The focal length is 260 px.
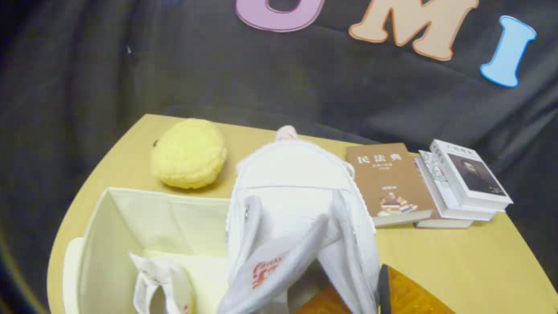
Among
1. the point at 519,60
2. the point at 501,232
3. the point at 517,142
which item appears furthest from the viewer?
the point at 517,142

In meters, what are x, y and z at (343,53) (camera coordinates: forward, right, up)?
(0.773, 0.181, 0.386)

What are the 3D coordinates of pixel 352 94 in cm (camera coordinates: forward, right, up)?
(86.3, 24.2, 25.3)

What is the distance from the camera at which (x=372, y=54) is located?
0.755m

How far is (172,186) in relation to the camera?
526 mm

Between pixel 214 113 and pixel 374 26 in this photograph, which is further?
pixel 214 113

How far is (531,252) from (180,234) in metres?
0.812

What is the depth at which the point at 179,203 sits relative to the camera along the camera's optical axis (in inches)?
12.72

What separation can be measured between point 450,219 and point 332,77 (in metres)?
0.630

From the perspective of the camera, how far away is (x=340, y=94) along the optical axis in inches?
34.36

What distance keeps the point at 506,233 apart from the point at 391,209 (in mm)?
377

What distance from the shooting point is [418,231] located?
1.651 ft

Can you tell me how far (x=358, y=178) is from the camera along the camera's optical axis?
59.7 cm

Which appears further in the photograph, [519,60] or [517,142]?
[517,142]

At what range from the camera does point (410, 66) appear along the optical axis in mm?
747

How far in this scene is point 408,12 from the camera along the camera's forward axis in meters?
0.631

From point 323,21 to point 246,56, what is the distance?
0.926ft

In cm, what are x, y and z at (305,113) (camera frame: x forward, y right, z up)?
(94.4, 9.2, 18.1)

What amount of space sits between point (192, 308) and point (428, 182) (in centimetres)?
63.0

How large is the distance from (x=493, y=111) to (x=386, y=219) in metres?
0.723

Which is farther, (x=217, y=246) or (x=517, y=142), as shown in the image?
(x=517, y=142)

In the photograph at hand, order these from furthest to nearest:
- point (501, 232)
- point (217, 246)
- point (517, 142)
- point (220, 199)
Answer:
point (517, 142), point (501, 232), point (217, 246), point (220, 199)

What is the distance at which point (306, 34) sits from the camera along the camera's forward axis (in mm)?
758
